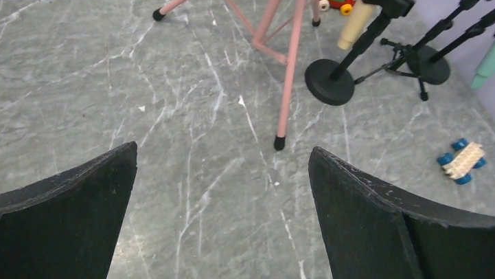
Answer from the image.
- How far forward until the jaws are level with the pale yellow microphone seen at (x=359, y=14)?
- around 366 mm
- Tell me which way, left or right, the TCP should go for the pale yellow microphone seen at (x=359, y=14).
- right
